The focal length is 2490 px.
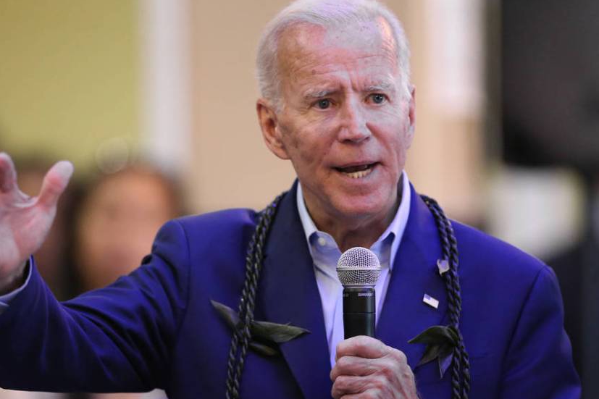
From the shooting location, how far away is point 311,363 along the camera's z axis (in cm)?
609

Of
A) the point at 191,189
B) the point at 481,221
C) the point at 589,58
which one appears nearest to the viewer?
the point at 589,58

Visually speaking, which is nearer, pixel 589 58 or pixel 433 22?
pixel 589 58

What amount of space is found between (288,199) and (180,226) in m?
0.35

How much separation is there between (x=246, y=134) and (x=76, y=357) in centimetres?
1621

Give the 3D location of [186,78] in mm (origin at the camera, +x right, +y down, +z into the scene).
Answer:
(-983, -1052, 21645)

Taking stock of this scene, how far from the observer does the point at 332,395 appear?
5.61 meters

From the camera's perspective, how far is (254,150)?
22.0 meters

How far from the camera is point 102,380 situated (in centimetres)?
602

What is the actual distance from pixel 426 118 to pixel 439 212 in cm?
1602

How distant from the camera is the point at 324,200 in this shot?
6340 mm

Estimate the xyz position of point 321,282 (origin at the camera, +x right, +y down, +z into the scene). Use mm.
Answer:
(57, 219, 6534)

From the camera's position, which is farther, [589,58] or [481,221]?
[481,221]

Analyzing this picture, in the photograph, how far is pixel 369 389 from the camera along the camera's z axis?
17.6ft

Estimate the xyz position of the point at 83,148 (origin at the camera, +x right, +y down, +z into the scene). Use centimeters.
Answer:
(-181, -43, 2089)

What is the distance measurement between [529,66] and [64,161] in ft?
16.4

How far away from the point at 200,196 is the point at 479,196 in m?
2.71

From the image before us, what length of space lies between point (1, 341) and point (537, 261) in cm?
156

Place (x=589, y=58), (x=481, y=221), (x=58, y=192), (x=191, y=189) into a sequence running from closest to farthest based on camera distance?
(x=58, y=192) < (x=589, y=58) < (x=481, y=221) < (x=191, y=189)

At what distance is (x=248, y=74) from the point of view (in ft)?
72.3

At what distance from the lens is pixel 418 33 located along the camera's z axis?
73.7 ft

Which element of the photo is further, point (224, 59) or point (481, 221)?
point (224, 59)

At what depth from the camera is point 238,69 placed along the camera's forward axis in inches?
865
